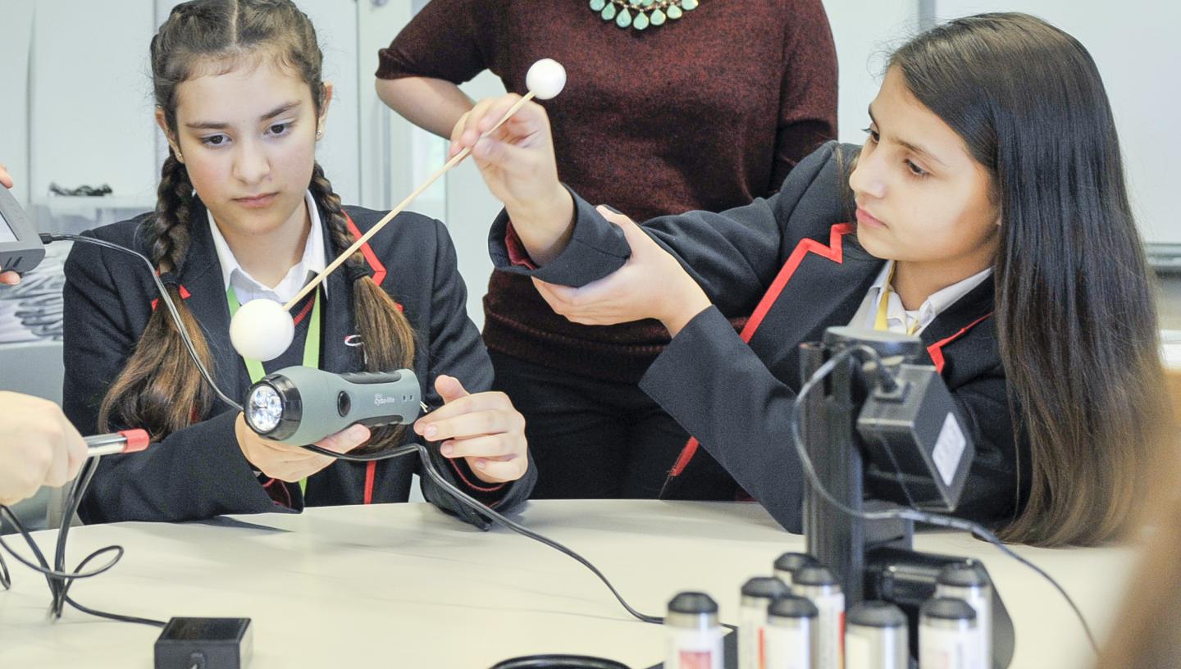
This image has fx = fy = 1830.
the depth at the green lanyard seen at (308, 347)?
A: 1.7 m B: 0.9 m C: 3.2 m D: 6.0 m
A
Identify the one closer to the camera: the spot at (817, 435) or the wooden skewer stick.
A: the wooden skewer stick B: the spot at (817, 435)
B
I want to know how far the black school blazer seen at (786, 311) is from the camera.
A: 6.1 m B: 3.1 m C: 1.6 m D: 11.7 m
C
